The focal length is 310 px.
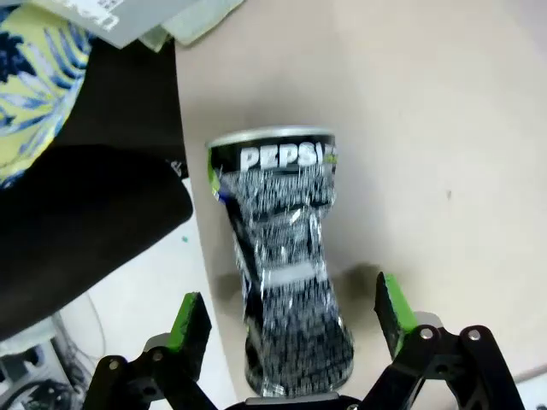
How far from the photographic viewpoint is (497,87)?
129 millimetres

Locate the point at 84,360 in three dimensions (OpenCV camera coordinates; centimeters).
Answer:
(-96.5, 77.1, 123.4)

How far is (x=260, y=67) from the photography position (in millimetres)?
142

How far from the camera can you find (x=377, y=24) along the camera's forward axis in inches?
5.21

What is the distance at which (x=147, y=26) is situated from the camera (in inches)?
4.23

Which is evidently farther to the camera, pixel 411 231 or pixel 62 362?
pixel 62 362

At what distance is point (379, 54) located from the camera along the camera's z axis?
0.135m

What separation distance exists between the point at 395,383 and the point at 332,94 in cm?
12.4

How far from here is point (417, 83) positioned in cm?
13.5

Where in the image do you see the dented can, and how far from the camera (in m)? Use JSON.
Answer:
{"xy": [285, 266], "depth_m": 0.111}

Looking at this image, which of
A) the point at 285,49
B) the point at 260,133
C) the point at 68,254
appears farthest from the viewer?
the point at 68,254

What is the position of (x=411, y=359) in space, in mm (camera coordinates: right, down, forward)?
(42, 45, 80)

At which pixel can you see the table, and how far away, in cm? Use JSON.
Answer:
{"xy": [427, 127], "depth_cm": 13.8}

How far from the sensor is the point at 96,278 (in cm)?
25.5

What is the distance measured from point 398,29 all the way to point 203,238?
14.9 cm

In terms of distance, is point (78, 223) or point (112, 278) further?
point (112, 278)

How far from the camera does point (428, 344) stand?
8.5cm

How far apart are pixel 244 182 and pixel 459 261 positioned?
0.124m

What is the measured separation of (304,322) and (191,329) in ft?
0.144
